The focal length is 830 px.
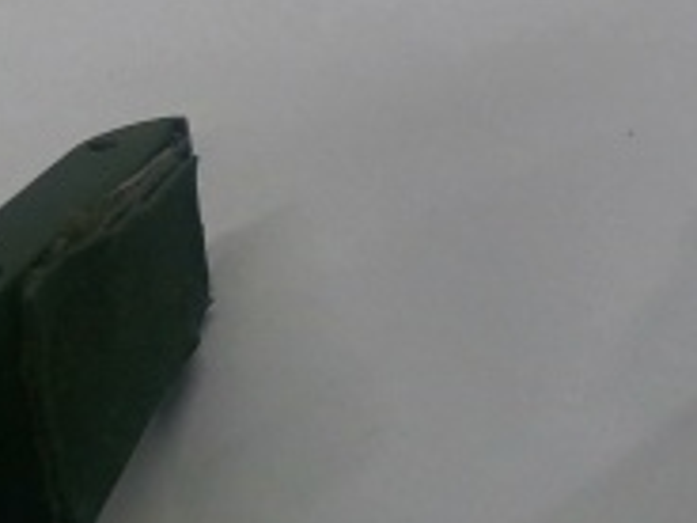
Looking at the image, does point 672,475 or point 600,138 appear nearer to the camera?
point 672,475

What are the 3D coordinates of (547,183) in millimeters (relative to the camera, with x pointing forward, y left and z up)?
(109, -27, 11)

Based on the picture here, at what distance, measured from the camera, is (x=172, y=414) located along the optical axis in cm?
10.0

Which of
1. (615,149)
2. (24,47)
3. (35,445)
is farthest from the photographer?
(24,47)

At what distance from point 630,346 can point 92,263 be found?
6.1cm

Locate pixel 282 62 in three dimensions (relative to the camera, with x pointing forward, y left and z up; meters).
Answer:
(0.125, 0.010, 0.030)

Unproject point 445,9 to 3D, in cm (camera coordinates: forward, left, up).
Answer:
(12.7, -1.5, 4.0)

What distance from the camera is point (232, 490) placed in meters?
0.095

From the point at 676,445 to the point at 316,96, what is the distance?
68 mm

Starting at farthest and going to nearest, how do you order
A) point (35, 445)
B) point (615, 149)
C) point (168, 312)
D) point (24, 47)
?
1. point (24, 47)
2. point (615, 149)
3. point (168, 312)
4. point (35, 445)

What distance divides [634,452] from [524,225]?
3.2 cm

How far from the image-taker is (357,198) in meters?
0.112

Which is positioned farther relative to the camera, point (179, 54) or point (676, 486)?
point (179, 54)

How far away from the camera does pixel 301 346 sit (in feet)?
0.335

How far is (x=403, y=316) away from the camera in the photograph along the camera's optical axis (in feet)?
0.336

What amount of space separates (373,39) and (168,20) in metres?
0.032

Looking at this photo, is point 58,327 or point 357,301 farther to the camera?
point 357,301

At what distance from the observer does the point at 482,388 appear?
97 mm

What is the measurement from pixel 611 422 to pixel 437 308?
0.081ft

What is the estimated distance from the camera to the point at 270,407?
0.325ft

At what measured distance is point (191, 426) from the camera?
0.325ft

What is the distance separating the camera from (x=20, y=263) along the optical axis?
0.065 meters
